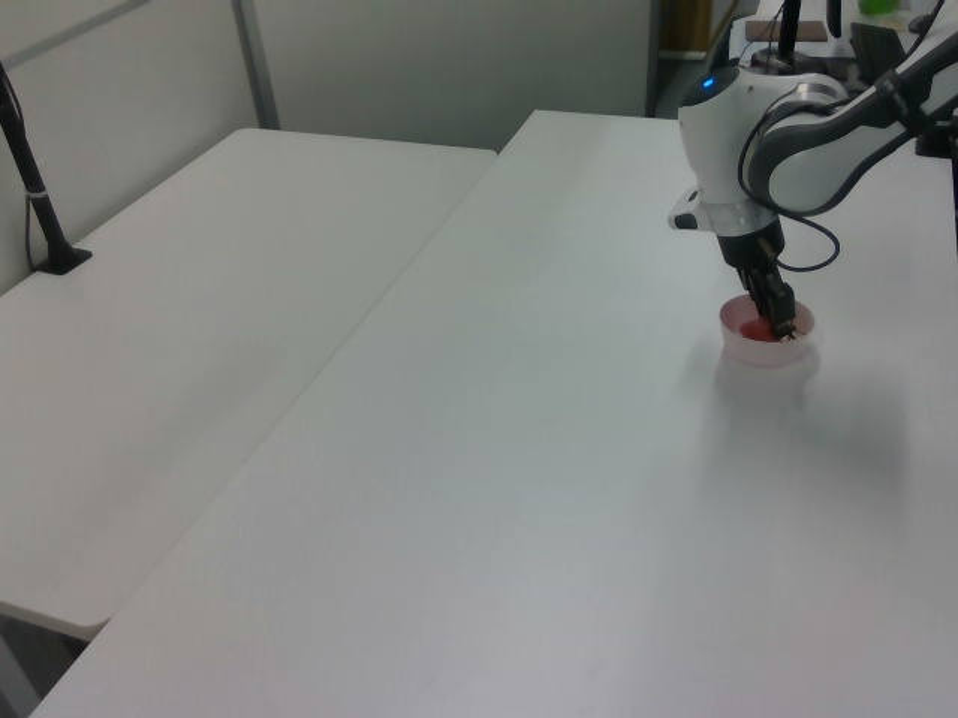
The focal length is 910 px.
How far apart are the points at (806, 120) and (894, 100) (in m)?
0.087
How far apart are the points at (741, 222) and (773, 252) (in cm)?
6.7
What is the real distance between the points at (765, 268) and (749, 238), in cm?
4.7
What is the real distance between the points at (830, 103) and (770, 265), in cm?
21.6
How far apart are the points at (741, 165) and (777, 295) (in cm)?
17.4
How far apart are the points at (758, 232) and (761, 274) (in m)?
0.052
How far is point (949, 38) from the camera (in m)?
0.821
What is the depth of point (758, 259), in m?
1.091
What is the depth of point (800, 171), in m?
0.901
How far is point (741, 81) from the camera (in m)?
0.974
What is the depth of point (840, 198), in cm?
92.5
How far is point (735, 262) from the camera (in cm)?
110.7
